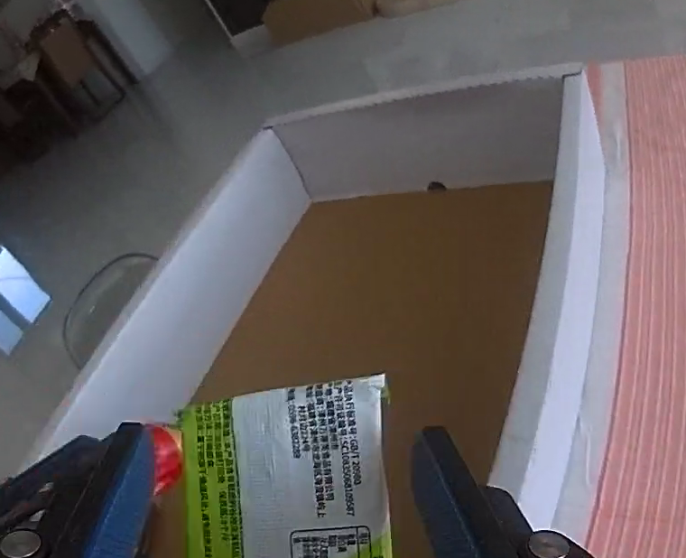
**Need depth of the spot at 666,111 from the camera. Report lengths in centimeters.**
Approximately 44.8 cm

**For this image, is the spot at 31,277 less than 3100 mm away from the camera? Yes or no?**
Yes

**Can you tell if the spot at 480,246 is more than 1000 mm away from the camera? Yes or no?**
No

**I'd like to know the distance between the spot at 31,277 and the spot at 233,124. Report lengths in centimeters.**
Approximately 120.4 cm

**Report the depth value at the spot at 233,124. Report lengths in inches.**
Approximately 97.8 in

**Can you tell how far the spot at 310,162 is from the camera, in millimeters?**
Approximately 531 mm

